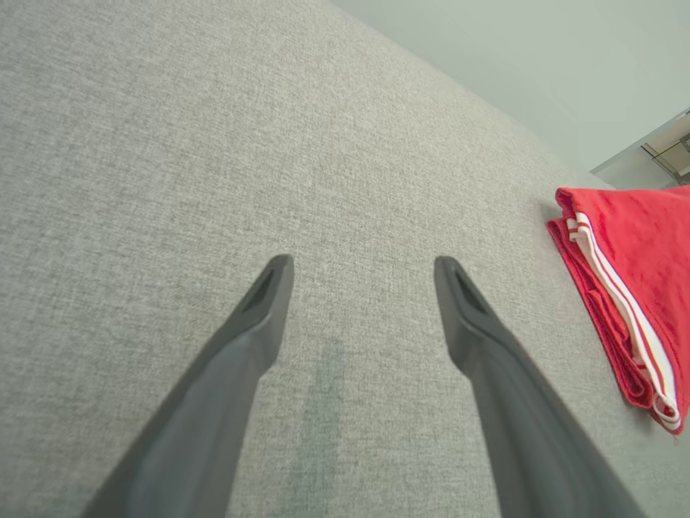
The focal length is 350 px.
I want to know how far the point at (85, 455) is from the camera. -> Depth: 9.5 centimeters.
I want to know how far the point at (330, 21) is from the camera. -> Depth: 26.5 centimeters.
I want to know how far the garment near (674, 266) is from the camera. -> Depth: 25.9 centimeters.
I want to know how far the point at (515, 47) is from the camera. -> Depth: 62.2 centimeters.
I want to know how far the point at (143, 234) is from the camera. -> Depth: 12.2 centimeters.
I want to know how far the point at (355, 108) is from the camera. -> Depth: 21.5 centimeters.
